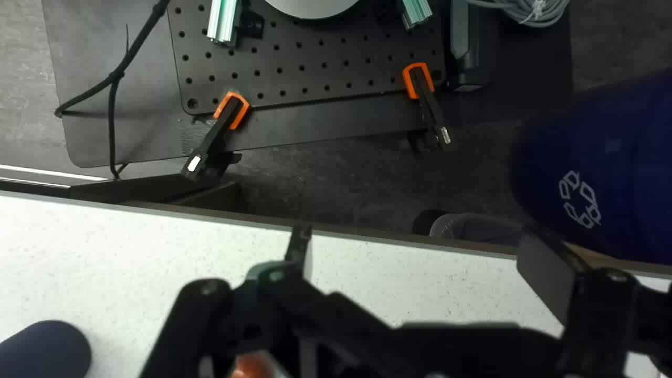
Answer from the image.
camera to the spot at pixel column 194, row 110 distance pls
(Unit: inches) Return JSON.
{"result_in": 17.4}
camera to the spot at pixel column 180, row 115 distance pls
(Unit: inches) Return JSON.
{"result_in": 17.8}
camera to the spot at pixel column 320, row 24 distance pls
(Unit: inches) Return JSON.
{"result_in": 17.4}
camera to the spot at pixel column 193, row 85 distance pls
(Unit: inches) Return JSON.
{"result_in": 17.2}
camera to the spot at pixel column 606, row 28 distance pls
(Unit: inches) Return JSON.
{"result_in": 52.6}
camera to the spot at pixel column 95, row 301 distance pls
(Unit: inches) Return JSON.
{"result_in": 14.9}
